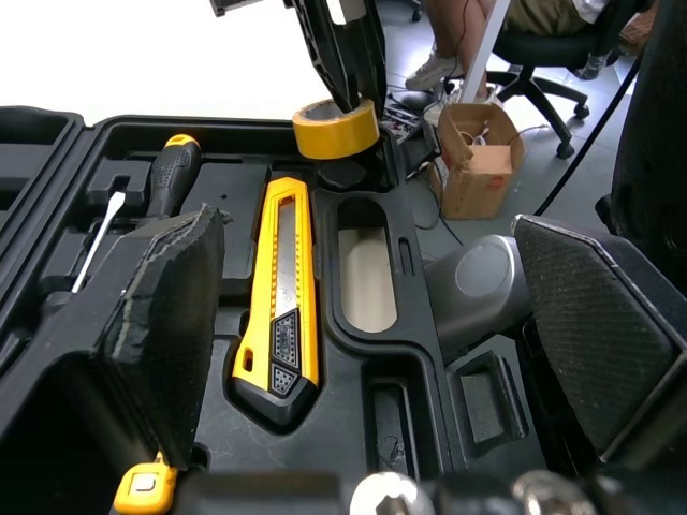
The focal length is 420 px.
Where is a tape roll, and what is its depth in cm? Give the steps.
Location: (330, 133)
Opposite edges: (297, 137), (375, 120)
Size in pixels = √((375 − 297)² + (137 − 120)²) = 80 px
True size ≈ 4.6 cm
Distance = focal length × true size / size in pixels = 420 × 4.6 / 80 = 24.1 cm
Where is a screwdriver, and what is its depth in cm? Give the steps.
Location: (175, 168)
Opposite edges: (151, 175), (187, 193)
Size in pixels = √((187 − 151)² + (193 − 175)²) = 40 px
True size ≈ 2.4 cm
Distance = focal length × true size / size in pixels = 420 × 2.4 / 40 = 25.2 cm
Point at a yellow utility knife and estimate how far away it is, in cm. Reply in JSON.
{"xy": [275, 380], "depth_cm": 17.0}
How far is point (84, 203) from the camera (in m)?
0.233
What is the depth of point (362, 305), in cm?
21.1
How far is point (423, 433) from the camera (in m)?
0.164
